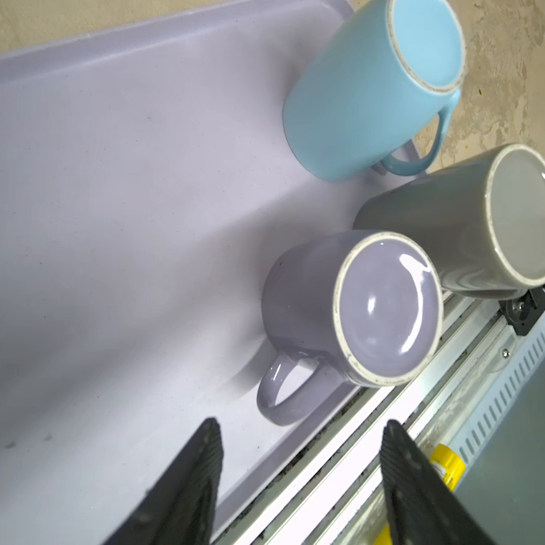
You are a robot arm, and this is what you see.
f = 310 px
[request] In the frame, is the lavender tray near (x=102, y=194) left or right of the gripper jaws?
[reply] left
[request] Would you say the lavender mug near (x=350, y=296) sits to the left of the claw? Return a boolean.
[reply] false
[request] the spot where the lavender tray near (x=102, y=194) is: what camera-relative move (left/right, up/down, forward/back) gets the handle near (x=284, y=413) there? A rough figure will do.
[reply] left 107 mm; up 112 mm; forward 17 mm
